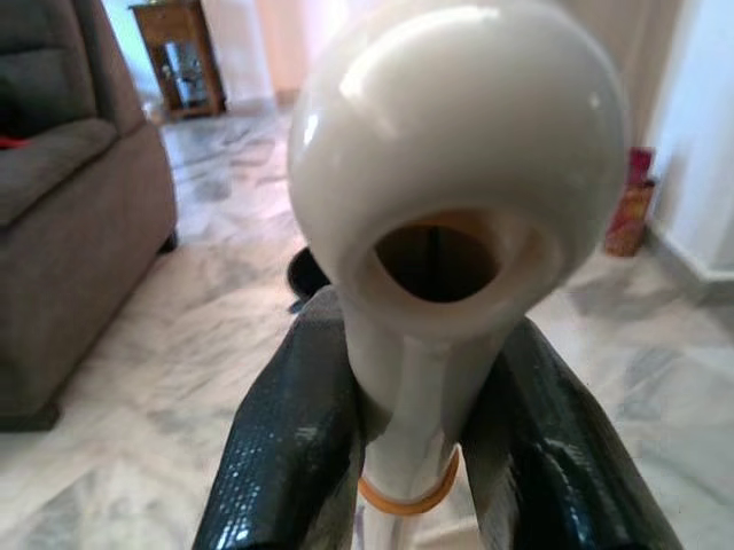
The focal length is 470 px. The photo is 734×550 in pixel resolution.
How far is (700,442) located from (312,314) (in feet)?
3.58

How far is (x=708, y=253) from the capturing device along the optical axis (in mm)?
1141

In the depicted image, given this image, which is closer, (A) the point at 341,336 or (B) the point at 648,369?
(A) the point at 341,336

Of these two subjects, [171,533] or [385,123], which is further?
[171,533]

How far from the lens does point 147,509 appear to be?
0.92 meters

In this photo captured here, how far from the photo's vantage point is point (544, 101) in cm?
5.5

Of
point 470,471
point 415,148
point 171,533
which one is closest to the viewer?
point 415,148

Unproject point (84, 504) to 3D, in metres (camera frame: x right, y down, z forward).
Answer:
(-0.578, 0.472, 0.943)

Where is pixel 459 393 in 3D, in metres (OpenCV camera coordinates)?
(0.013, 0.017, 0.066)

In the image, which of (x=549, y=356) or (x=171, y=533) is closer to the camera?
(x=549, y=356)

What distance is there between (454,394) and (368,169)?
0.111 ft

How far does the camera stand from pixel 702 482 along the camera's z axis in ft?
2.79

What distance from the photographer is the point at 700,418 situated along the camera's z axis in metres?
0.93

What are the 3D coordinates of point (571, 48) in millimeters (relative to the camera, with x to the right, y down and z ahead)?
(25, -28, 58)

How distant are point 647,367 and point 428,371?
116.6 centimetres

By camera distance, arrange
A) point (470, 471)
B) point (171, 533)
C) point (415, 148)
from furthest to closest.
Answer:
point (171, 533) → point (470, 471) → point (415, 148)

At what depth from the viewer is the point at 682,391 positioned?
0.98 metres

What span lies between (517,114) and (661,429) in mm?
1082

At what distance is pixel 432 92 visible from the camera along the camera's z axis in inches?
2.12

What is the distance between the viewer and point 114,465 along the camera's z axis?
39.35 inches

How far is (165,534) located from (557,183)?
105.2cm

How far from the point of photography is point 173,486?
95.0cm

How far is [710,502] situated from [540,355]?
40.80 inches
